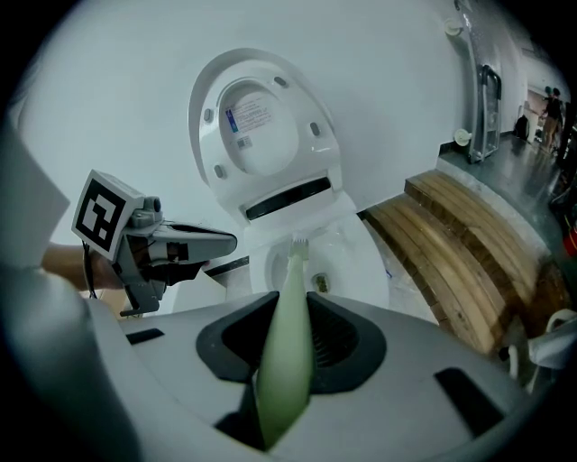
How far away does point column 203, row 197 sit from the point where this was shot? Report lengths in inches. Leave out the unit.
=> 23.6
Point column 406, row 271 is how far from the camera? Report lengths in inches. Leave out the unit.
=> 22.9
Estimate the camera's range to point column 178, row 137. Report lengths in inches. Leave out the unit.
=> 15.5
